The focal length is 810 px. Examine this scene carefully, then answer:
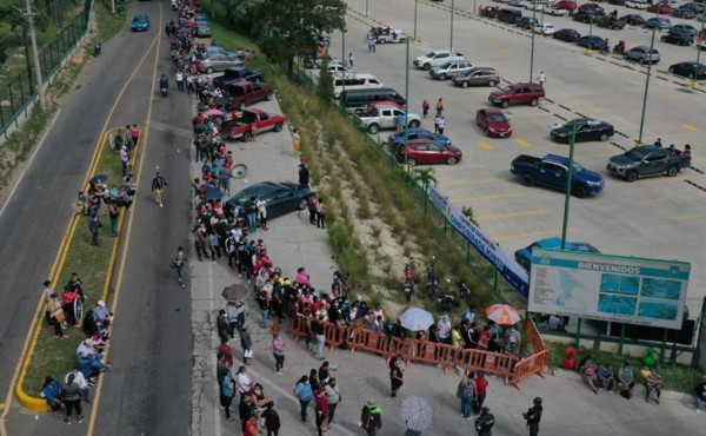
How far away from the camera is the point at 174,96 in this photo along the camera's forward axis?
46.6 meters

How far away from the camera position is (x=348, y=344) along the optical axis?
22.2 m

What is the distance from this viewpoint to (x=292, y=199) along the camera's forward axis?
3056 centimetres

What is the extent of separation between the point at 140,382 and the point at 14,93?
26.2 meters

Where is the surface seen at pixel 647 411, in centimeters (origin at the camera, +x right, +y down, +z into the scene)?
(785, 516, 2147)

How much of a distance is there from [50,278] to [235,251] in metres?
5.72

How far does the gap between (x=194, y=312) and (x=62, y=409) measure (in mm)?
5458

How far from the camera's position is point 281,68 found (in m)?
55.4

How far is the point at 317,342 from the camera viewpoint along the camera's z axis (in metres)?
21.5

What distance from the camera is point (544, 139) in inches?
1810

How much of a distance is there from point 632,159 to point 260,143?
60.0ft

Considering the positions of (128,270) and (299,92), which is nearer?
(128,270)

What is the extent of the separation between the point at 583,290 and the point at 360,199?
12.4 m

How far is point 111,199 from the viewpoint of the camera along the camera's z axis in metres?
28.5

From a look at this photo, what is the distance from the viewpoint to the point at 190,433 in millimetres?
17969

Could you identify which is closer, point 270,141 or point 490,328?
point 490,328

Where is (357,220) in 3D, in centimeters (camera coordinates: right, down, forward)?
(16, 12, 3209)

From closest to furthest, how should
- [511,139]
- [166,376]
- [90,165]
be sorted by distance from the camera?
[166,376]
[90,165]
[511,139]

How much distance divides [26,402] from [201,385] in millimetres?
4006

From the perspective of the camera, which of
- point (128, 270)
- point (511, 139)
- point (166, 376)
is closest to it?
point (166, 376)

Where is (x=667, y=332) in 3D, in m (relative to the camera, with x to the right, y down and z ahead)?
(9.37, 3.42, 24.00)

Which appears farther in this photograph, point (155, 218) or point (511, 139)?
point (511, 139)

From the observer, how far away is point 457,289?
27062 millimetres
